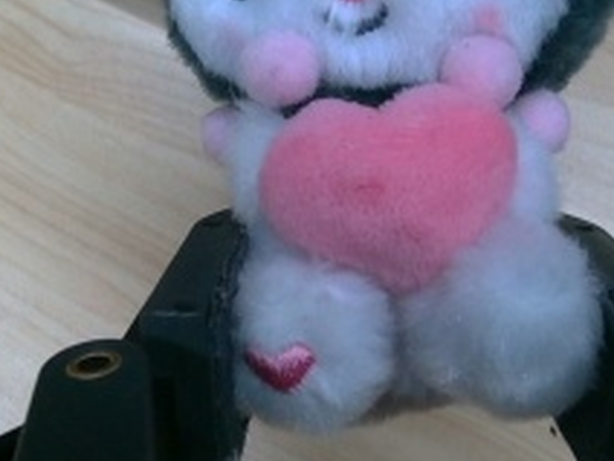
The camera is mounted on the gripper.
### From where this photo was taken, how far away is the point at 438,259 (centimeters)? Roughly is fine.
6 centimeters.

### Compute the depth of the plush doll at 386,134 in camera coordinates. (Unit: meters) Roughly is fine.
Depth: 0.06 meters.

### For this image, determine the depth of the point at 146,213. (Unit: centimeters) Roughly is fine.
Estimated at 18 centimeters.

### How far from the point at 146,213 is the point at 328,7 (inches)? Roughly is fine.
5 inches

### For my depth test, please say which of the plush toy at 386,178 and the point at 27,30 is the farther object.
It would be the point at 27,30.

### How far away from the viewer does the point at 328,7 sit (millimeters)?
Its depth is about 69 millimeters.

